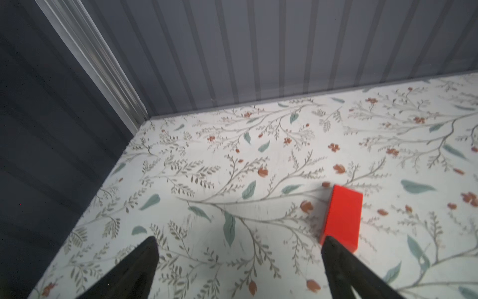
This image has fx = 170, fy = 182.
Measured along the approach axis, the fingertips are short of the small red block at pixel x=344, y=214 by 0.061 meters.
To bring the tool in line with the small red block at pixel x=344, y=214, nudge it right.
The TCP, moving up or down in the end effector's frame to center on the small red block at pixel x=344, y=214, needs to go 0.043 meters down.
